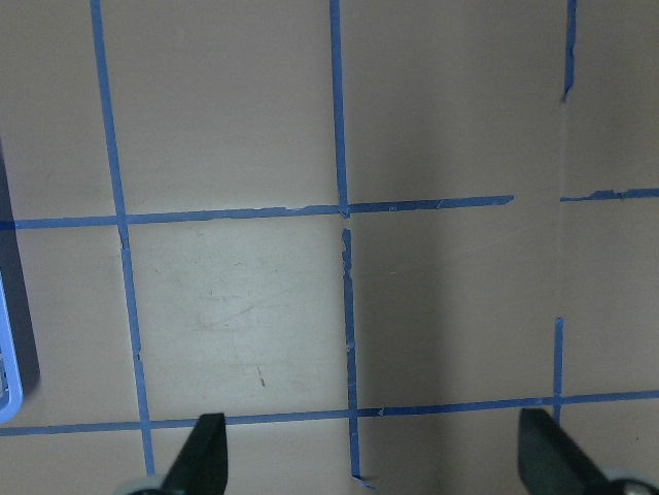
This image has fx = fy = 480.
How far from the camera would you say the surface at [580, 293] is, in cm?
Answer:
about 54.1 cm
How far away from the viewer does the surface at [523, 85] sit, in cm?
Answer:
about 50.1 cm
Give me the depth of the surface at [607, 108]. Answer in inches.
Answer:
about 20.0 in
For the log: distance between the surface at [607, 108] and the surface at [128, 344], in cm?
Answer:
about 58.2 cm
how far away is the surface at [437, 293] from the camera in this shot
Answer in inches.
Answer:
about 21.1 in
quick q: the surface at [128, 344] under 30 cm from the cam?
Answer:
nope
